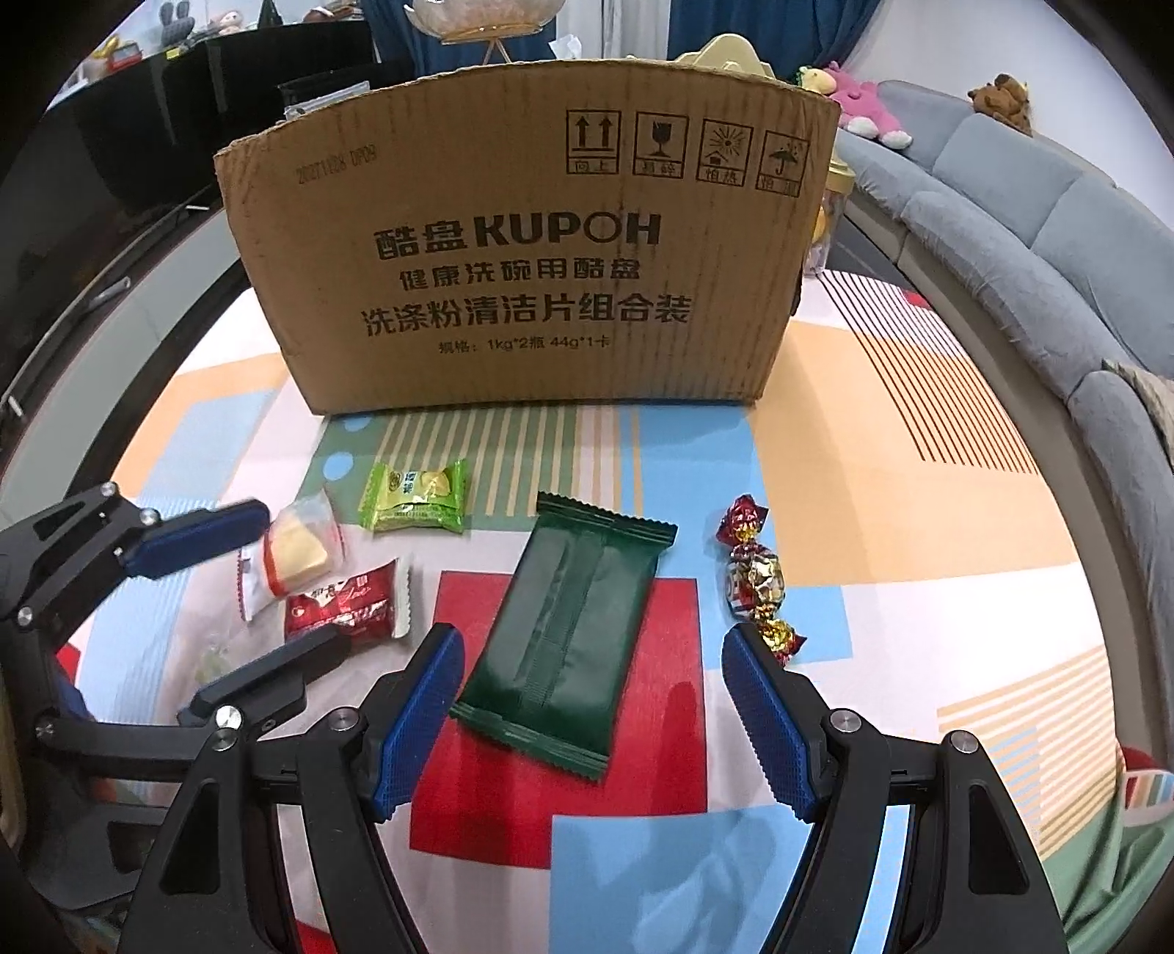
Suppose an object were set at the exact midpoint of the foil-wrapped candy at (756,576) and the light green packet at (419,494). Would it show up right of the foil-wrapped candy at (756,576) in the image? No
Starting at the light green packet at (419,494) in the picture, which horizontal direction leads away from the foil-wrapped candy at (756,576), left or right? Left
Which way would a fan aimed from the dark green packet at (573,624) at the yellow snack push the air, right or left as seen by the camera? Left
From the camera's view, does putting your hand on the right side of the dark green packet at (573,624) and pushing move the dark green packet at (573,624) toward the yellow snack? Yes
